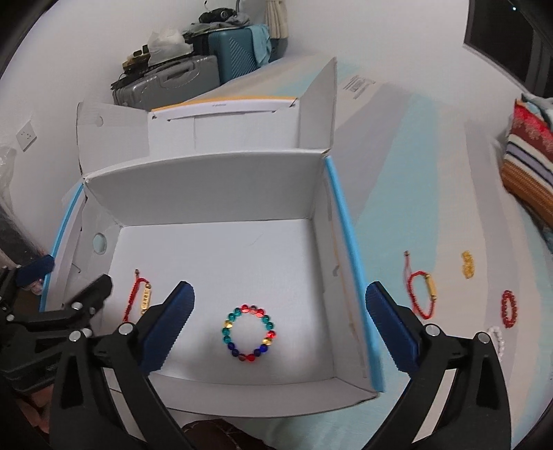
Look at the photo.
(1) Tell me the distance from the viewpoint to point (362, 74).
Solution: 32.0 inches.
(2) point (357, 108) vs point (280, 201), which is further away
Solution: That's point (357, 108).
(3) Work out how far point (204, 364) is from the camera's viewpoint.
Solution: 7.7 inches.
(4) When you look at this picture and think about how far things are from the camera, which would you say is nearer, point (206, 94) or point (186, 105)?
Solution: Point (186, 105) is closer.
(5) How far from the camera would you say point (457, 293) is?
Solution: Around 9.6 inches.
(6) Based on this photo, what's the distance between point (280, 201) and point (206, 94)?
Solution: Just about 25.7 inches.
